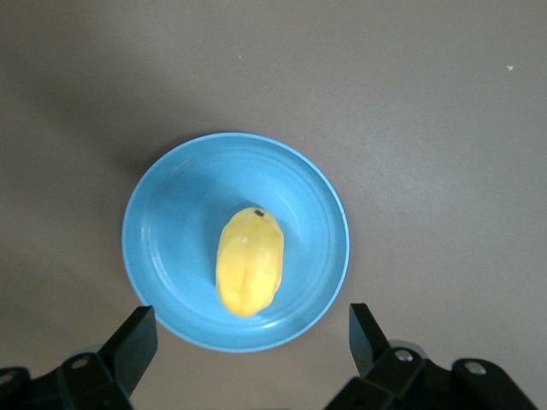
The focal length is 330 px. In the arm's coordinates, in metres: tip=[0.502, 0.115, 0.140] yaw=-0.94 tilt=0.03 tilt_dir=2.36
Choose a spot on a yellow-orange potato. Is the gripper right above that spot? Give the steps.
Yellow-orange potato: at (249, 261)
Going straight down, the gripper lands at: (263, 273)
Error right in the image ≈ -0.011 m
Error up in the image ≈ 0.009 m
Image right, in the arm's axes = (cos(yaw), sin(yaw)) = (cos(-0.94), sin(-0.94)) = (0.590, -0.808)
Image up, in the arm's axes = (-sin(yaw), cos(yaw)) = (0.808, 0.590)
Move = error right × image right + error up × image up = -0.011 × (0.590, -0.808) + 0.009 × (0.808, 0.590) = (0.001, 0.014) m
Goal = tip + move = (0.502, 0.115) + (0.001, 0.014) = (0.503, 0.129) m
Distance to move = √(0.001² + 0.014²) = 0.014 m
Lined up (within 0.02 m)? 0.014 < 0.02, so yes
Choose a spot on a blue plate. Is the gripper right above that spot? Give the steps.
Blue plate: at (171, 231)
Going straight down, the gripper lands at: (263, 273)
Error right in the image ≈ -0.086 m
Error up in the image ≈ 0.022 m
Image right, in the arm's axes = (cos(yaw), sin(yaw)) = (cos(-0.94), sin(-0.94)) = (0.590, -0.808)
Image up, in the arm's axes = (-sin(yaw), cos(yaw)) = (0.808, 0.590)
Move = error right × image right + error up × image up = -0.086 × (0.590, -0.808) + 0.022 × (0.808, 0.590) = (-0.033, 0.082) m
Goal = tip + move = (0.502, 0.115) + (-0.033, 0.082) = (0.469, 0.197) m
Distance to move = √((-0.033)² + 0.082²) = 0.088 m
Lined up (within 0.02 m)? 0.088 ≥ 0.02, so no
